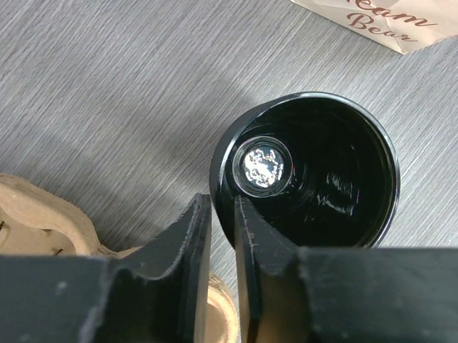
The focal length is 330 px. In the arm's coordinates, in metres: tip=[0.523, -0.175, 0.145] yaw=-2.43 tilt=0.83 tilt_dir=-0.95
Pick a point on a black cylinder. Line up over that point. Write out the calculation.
Black cylinder: pixel (312, 159)
Going straight down, the gripper lands at: (221, 201)
Gap right in the image ≈ 0.067 m
Gap up in the image ≈ 0.016 m
Image right, in the arm's axes = (cos(yaw), sin(yaw)) = (cos(-2.43), sin(-2.43)) = (-0.757, -0.653)
Image up, in the arm's axes = (-sin(yaw), cos(yaw)) = (0.653, -0.757)
Move = gap right × image right + gap up × image up = 0.067 × (-0.757, -0.653) + 0.016 × (0.653, -0.757) = (-0.040, -0.056) m
Goal = tip + move = (0.523, -0.175) + (-0.040, -0.056) = (0.483, -0.231) m
Distance to move = √((-0.040)² + (-0.056)²) = 0.069 m
Lined up already (within 0.02 m)? 0.069 ≥ 0.02, so no
